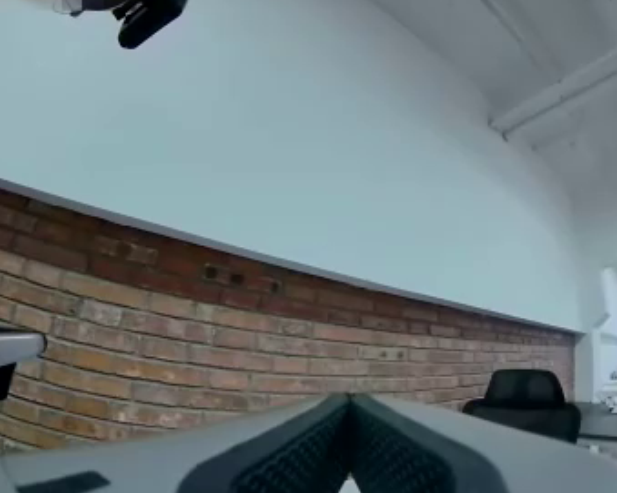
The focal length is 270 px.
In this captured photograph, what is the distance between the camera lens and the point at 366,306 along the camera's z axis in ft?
3.15

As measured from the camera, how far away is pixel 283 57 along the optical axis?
35.38 inches

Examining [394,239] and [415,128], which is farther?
[415,128]

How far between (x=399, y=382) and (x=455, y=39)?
203.9 cm

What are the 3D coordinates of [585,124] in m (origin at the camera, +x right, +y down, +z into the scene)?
(2.338, -1.103, 1.540)

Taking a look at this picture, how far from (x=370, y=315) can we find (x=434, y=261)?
0.33 meters

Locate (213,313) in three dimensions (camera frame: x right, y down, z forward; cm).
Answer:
(-26.6, 18.5, 75.1)

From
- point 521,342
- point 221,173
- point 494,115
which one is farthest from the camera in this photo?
point 494,115

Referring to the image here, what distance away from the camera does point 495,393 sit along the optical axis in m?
0.92

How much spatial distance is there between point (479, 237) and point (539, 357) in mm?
1200

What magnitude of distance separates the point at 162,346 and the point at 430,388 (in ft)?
3.26

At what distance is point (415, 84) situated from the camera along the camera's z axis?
48.62 inches

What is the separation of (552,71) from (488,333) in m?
1.96

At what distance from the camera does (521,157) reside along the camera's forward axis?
5.575 ft

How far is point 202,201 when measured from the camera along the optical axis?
2.229 ft

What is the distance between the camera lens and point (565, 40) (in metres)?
1.14

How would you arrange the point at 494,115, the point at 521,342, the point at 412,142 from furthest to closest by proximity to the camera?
the point at 494,115 > the point at 521,342 > the point at 412,142

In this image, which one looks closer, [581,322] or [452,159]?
[452,159]

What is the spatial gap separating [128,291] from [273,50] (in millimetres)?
912

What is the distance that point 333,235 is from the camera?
81.3cm

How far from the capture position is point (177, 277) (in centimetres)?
73.3

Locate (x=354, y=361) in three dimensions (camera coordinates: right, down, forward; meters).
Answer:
(0.148, 0.394, 0.888)

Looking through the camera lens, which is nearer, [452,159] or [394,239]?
[394,239]
